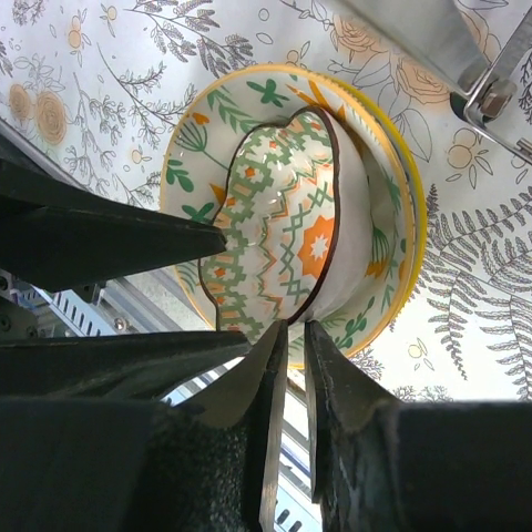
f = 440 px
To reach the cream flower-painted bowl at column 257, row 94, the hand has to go left.
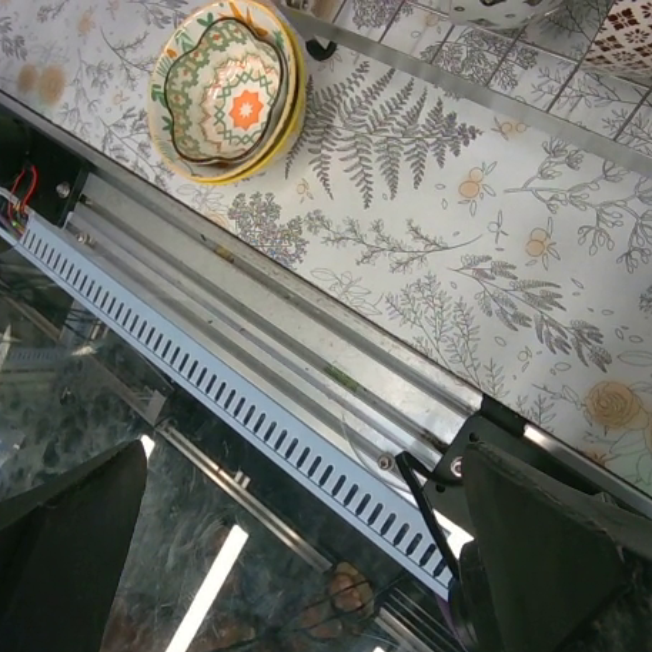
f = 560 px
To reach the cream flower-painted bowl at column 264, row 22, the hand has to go left.
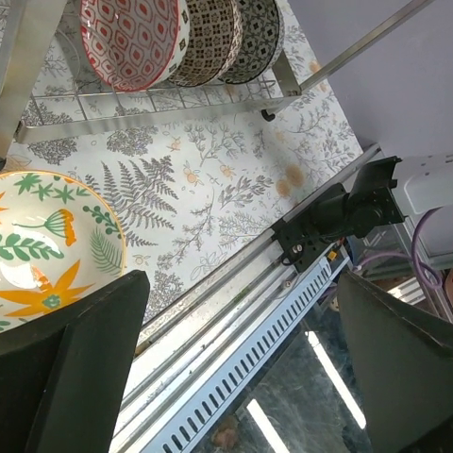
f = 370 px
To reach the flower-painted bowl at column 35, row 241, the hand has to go left.
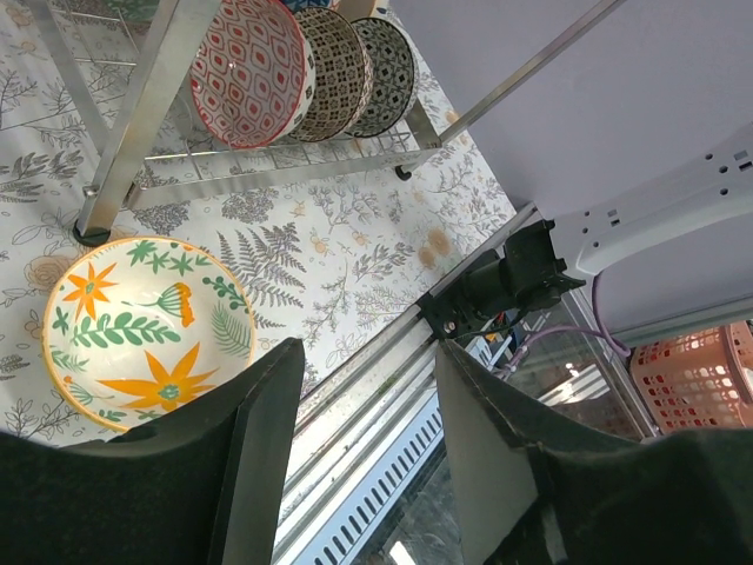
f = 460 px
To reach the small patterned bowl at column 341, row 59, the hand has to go left.
